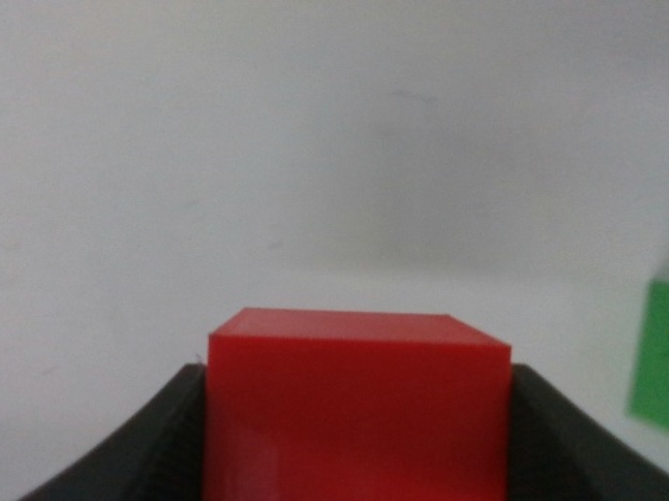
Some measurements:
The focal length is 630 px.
Prompt: Point (184, 432) and point (657, 170): which of them is farther from the lens?
Response: Point (657, 170).

Prompt: Which object, point (177, 448) or point (644, 274), has more distance to the camera?
Response: Point (644, 274).

Prompt: What distance is point (234, 437) from the camera at (centimetres)?
Response: 10.1 cm.

Prompt: Okay, point (661, 272) versus point (652, 473): which one's closer to the camera?
Response: Point (652, 473).

Prompt: Could you work out the distance between point (652, 473) and point (184, 432) (centimetres)?
Response: 6.6 cm.

